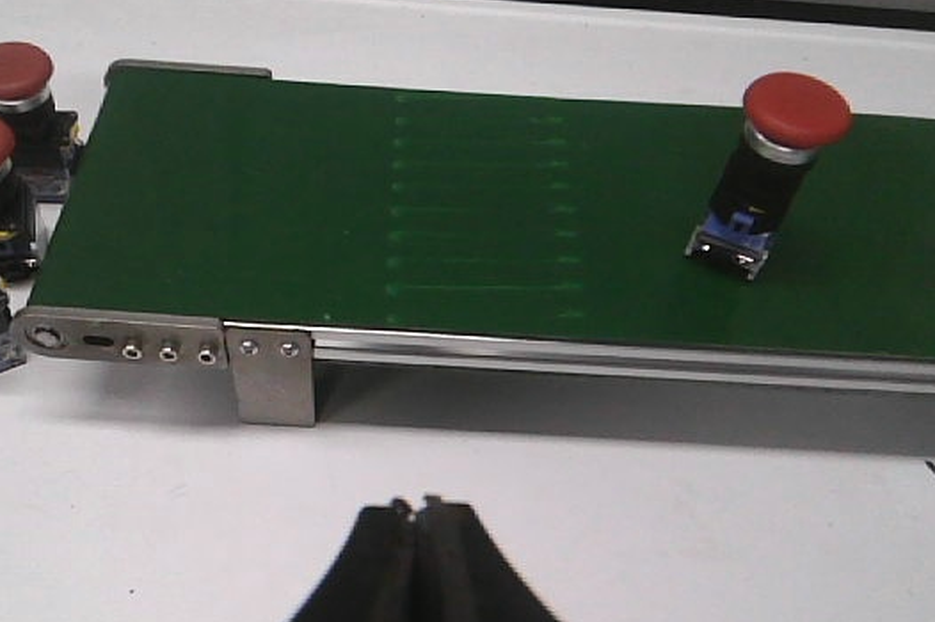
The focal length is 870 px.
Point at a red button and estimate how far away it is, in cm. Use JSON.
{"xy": [793, 109], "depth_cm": 31.5}
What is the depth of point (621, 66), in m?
0.560
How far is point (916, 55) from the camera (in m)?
0.584
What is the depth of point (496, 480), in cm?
38.1
